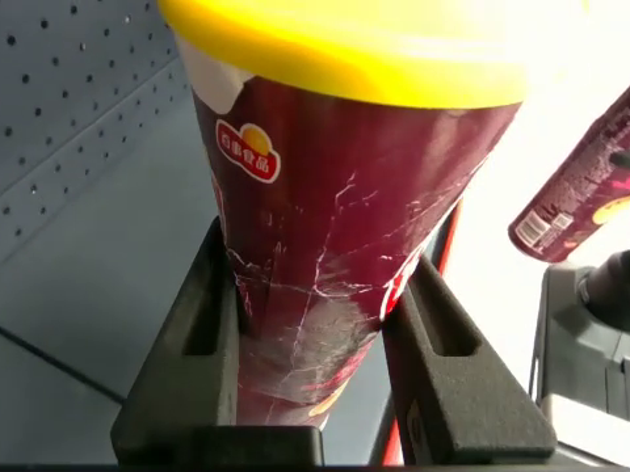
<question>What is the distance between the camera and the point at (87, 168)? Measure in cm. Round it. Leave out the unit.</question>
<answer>35</answer>
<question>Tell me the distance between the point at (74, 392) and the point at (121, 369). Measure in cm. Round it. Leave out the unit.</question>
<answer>3</answer>
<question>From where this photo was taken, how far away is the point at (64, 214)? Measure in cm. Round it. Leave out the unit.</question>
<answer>33</answer>
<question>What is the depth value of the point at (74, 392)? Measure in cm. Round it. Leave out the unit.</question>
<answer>25</answer>
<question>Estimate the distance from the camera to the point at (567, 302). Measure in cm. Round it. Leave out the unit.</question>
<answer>60</answer>
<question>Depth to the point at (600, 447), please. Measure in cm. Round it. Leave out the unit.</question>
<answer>48</answer>
